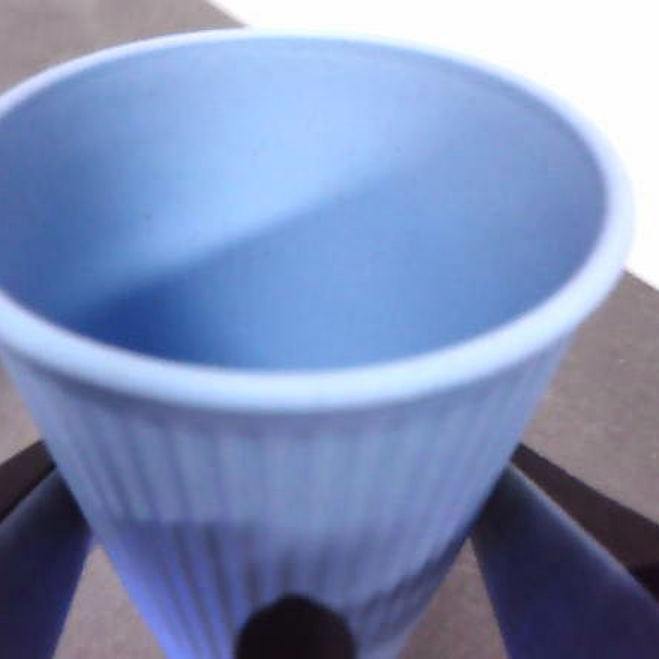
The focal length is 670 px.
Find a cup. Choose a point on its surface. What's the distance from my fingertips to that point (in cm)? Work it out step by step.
Where the fingertips would meet: pixel (283, 427), depth: about 13.4 cm
Cup: pixel (280, 276), depth: about 12.4 cm
Forward = object depth - fingertip depth = 12.4 - 13.4 = -1.0 cm
Right of the fingertips: about -0.1 cm
Down from the fingertips: about -3.0 cm
Distance = sqrt(forward^2 + right^2 + down^2) = sqrt((-1.0)^2 + (-0.1)^2 + (-3.0)^2) = 3.2 cm
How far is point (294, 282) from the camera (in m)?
0.124
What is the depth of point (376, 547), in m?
0.075
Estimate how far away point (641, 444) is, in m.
0.582
